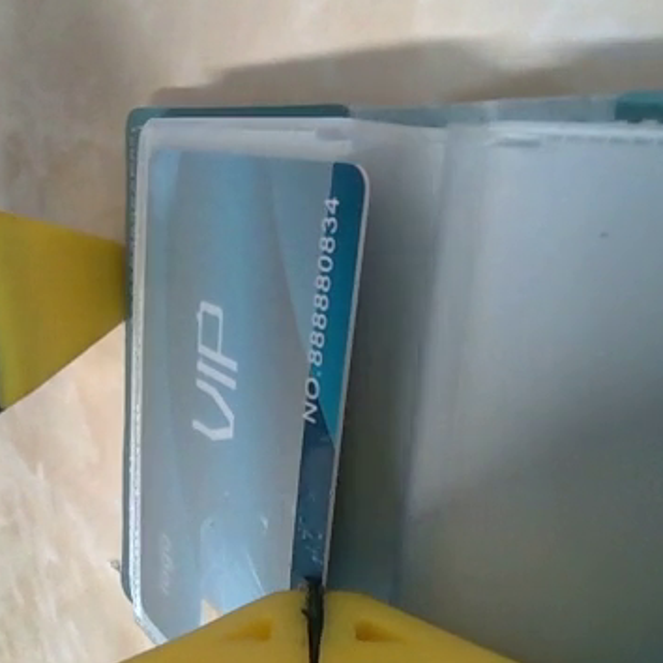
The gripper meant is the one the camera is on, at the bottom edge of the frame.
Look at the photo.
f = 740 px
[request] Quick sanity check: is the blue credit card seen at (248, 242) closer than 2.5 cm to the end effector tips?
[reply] No.
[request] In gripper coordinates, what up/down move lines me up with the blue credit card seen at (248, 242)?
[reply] Up 4.2 cm.
